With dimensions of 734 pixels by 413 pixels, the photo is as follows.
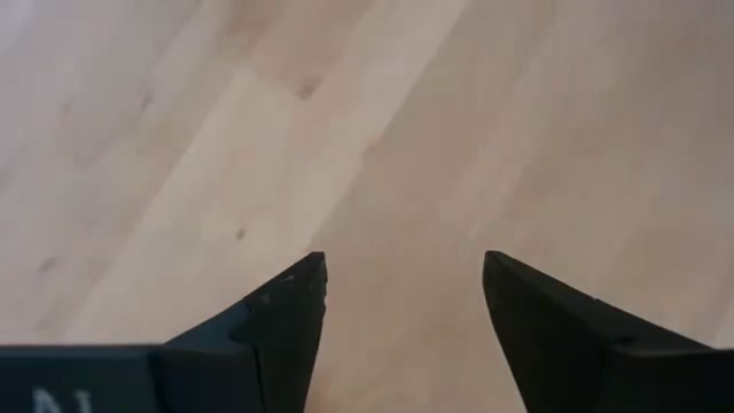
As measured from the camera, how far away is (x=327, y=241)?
0.21 m

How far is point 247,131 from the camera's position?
219 millimetres

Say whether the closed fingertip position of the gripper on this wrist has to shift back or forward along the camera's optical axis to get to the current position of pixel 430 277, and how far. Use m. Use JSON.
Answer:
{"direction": "forward", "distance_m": 0.093}

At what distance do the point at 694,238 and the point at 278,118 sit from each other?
0.785 feet

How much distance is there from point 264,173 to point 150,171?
0.07 m

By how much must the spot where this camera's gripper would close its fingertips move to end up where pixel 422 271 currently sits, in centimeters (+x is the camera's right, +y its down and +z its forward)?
(1.8, 1.4, 9.3)

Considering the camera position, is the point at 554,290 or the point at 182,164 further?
the point at 182,164

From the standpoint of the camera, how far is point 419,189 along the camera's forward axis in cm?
20.9

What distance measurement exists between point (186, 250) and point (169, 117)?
82 mm

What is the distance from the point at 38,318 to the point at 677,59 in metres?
0.40

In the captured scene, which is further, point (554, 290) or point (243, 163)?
point (243, 163)

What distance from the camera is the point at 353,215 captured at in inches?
8.22

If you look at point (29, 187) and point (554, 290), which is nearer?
point (554, 290)

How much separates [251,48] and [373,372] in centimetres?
20.1

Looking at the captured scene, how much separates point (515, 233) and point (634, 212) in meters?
0.07

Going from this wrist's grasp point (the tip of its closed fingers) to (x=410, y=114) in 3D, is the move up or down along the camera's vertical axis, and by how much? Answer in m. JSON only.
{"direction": "up", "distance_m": 0.075}

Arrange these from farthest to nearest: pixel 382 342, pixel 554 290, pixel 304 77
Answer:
1. pixel 304 77
2. pixel 382 342
3. pixel 554 290

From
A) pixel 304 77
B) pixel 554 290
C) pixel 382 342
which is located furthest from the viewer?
pixel 304 77

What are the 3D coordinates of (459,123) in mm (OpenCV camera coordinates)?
(51, -50, 212)

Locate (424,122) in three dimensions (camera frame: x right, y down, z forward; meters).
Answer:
(0.031, -0.051, 0.213)

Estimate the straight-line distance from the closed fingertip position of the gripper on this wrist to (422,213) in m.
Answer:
0.10

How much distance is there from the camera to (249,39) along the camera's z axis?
22.7 cm

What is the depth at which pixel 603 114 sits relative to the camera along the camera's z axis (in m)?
0.21

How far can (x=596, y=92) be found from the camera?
210 mm

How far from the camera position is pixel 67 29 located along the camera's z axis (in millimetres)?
235

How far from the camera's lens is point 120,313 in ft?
0.69

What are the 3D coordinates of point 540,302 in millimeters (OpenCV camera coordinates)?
(35, 19, 76)
